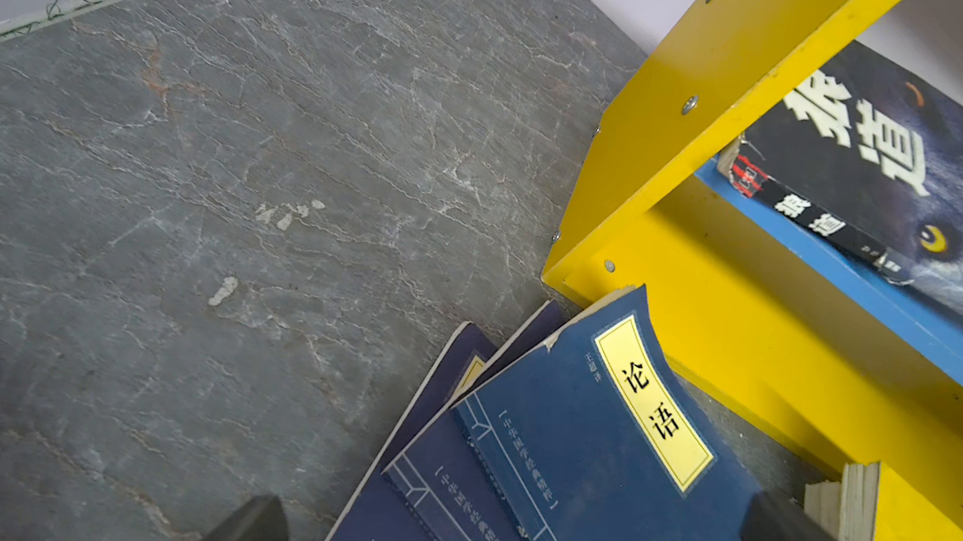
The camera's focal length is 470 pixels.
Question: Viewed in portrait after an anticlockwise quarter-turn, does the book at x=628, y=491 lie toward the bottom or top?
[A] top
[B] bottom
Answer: [A]

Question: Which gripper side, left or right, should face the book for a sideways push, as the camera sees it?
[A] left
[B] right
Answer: [B]

